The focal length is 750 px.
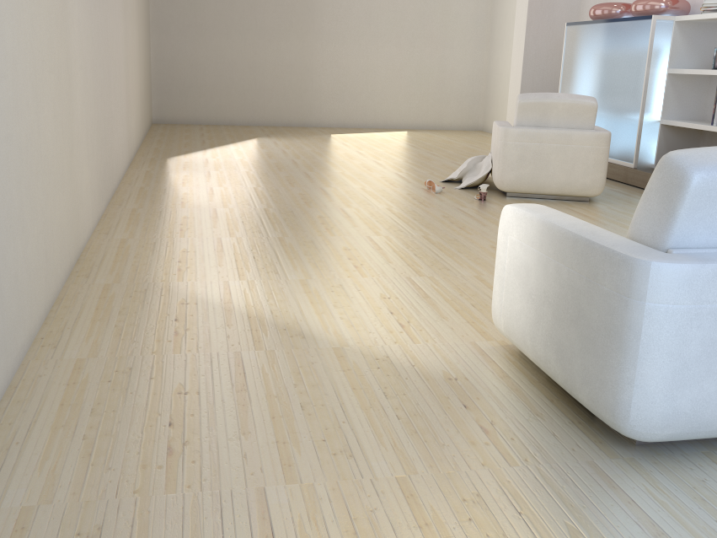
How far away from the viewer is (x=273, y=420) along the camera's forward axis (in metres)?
2.21

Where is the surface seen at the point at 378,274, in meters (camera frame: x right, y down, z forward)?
(0.10, 0.03, 3.77)

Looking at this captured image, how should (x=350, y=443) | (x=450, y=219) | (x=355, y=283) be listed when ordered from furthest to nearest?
(x=450, y=219) → (x=355, y=283) → (x=350, y=443)

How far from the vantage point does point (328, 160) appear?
8.00m

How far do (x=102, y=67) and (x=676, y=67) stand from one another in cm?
508

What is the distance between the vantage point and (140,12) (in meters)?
8.87

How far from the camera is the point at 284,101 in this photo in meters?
11.8

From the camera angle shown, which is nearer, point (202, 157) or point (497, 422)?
point (497, 422)

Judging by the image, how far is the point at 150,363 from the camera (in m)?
2.58

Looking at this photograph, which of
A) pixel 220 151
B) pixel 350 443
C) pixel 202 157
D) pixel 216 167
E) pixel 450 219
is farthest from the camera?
pixel 220 151

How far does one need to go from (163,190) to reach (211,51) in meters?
6.15

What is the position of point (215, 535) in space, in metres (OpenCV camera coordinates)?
(-0.32, 0.59, 1.68)

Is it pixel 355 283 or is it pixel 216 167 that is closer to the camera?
pixel 355 283

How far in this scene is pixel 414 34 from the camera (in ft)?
39.1

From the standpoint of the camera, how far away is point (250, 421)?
220 centimetres

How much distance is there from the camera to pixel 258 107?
11709 millimetres

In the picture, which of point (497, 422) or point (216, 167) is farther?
point (216, 167)

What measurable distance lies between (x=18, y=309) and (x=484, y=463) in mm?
1595

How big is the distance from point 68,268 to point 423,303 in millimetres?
1675

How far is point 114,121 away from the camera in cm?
568

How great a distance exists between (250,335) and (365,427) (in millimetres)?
840

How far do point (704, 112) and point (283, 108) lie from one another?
6.59 metres

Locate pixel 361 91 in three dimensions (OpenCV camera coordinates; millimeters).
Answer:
(41, -2864, 11991)
